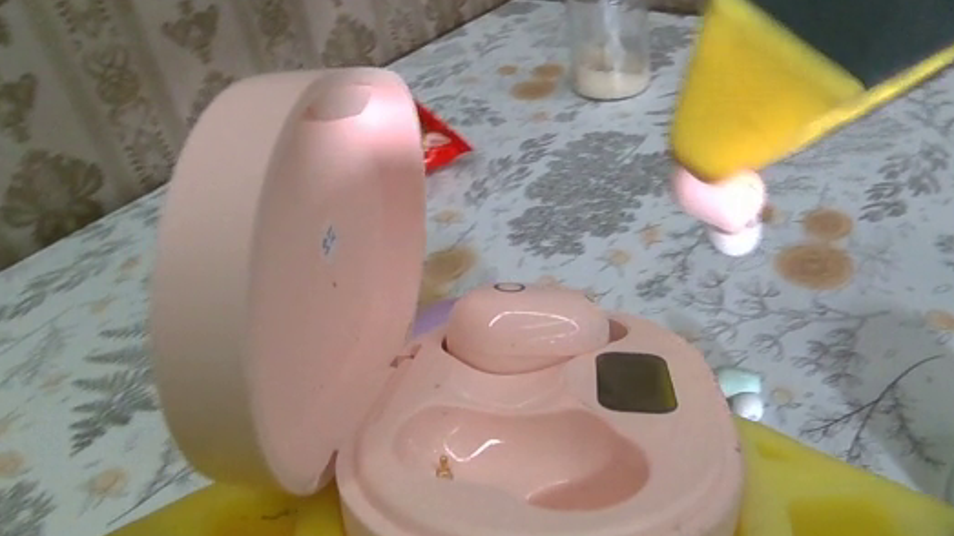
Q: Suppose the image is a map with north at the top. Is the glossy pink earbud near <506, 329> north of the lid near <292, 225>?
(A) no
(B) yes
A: A
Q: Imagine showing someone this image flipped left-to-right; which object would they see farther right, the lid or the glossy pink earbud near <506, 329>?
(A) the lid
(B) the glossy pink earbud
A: A
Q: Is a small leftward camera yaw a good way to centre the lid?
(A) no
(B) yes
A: B
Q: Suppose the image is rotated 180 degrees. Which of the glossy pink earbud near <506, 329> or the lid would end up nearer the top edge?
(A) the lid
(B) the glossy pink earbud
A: B
